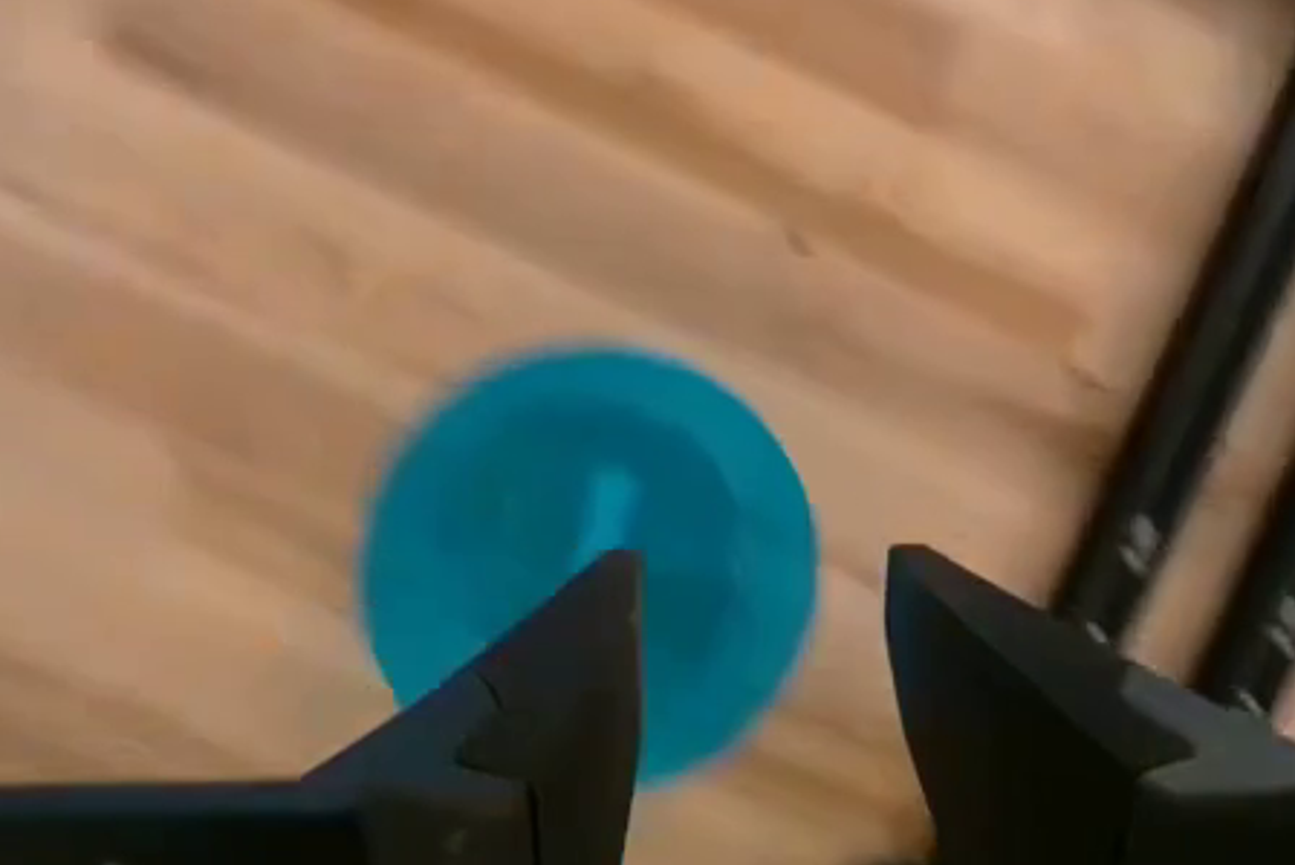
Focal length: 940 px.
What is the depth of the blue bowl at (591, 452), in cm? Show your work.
Real size ≈ 13.7 cm
Opposite edges: (382, 482), (809, 619)
Apparent size = √((809 − 382)² + (619 − 482)²) = 448 px
Depth = focal length × real size / apparent size = 940 × 13.7 / 448 = 28.7 cm
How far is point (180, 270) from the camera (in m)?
0.272
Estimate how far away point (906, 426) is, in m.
0.294
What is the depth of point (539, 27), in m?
0.279
